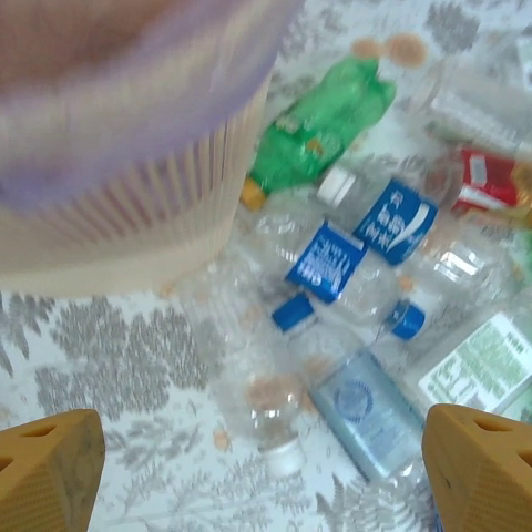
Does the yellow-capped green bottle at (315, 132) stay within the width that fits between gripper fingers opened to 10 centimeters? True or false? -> true
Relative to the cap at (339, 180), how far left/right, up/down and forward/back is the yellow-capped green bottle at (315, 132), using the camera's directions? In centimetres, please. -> left by 2.1 centimeters, then up by 3.7 centimeters, then back by 0.6 centimeters
